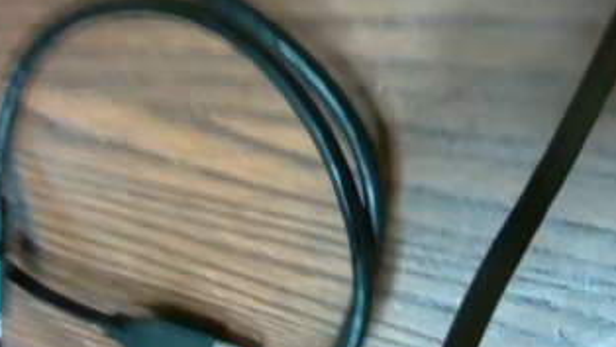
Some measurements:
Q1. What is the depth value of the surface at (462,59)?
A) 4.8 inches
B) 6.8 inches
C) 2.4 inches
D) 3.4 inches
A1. A

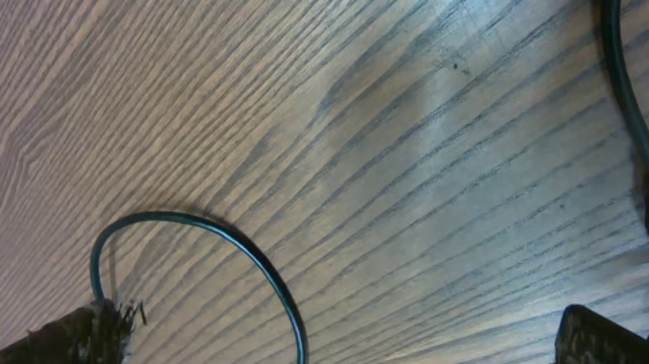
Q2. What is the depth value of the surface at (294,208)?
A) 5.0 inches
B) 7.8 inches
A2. B

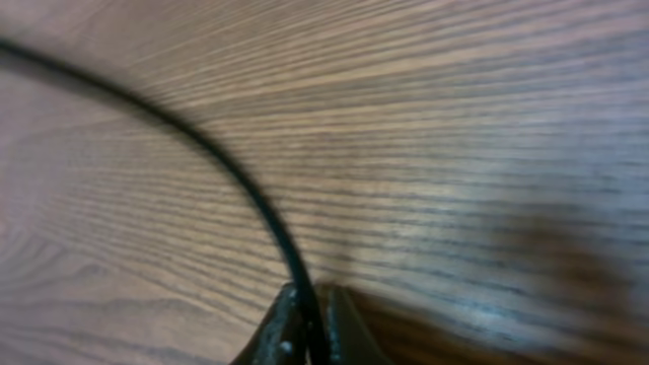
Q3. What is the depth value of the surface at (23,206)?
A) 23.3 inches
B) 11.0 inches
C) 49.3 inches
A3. B

